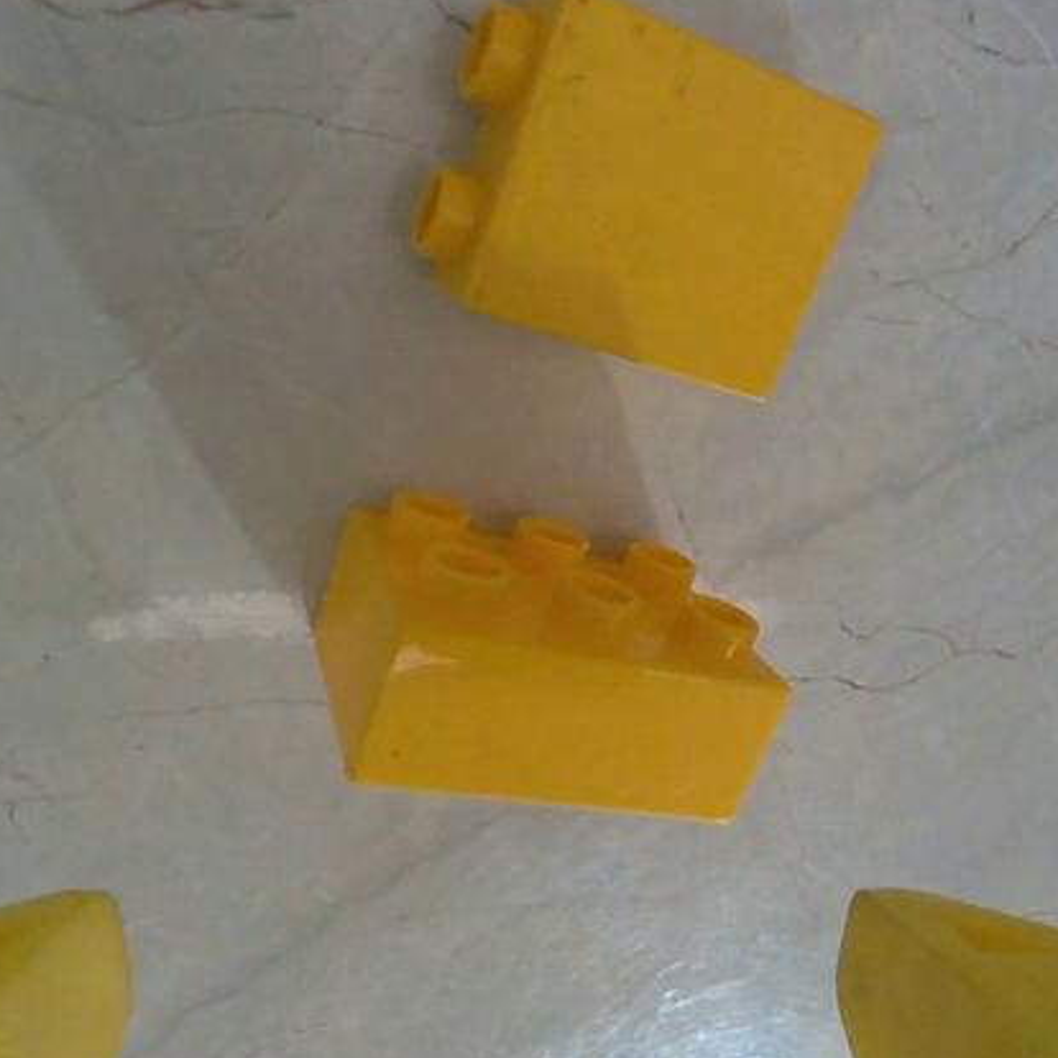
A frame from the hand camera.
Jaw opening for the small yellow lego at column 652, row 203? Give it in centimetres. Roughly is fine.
4cm

